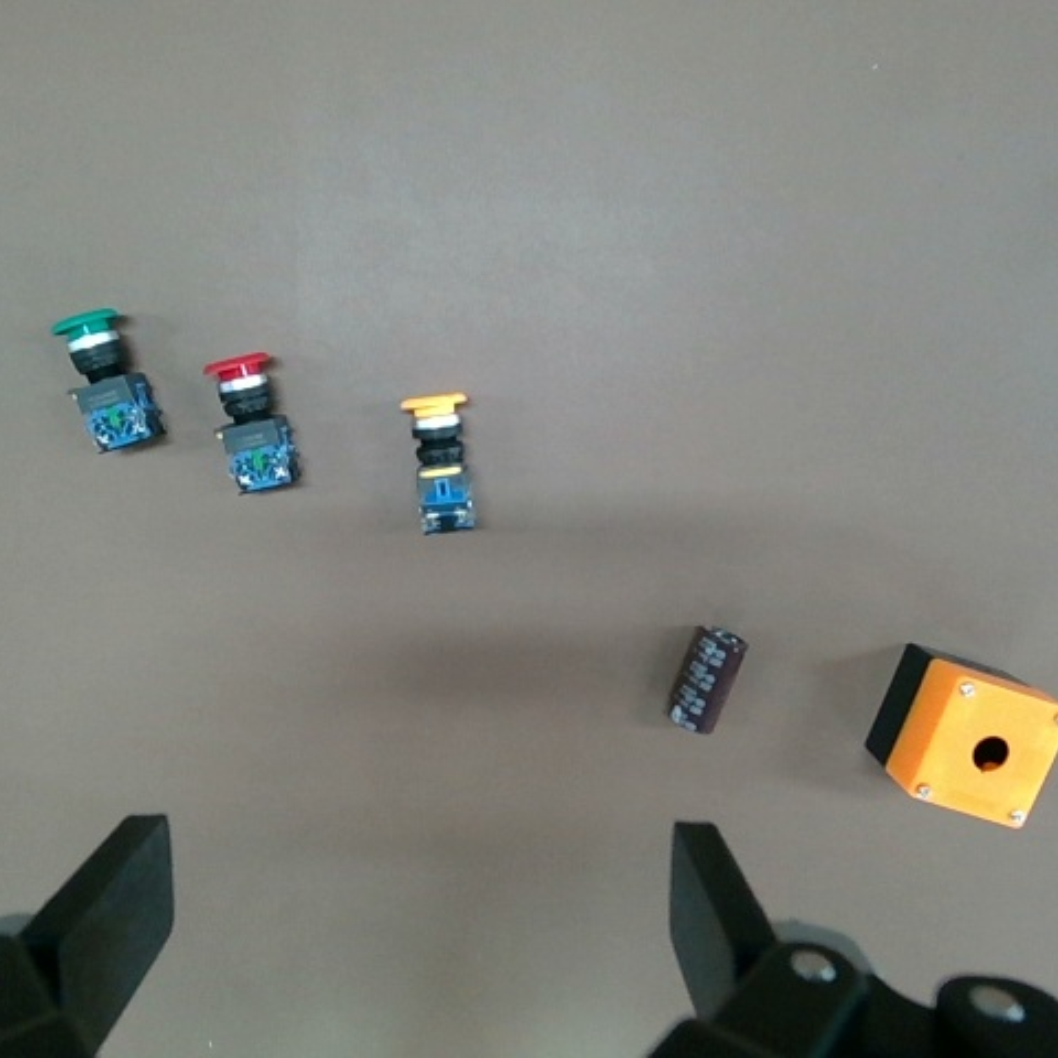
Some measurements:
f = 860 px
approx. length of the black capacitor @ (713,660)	7 cm
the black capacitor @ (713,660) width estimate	3 cm
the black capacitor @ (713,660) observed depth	52 cm
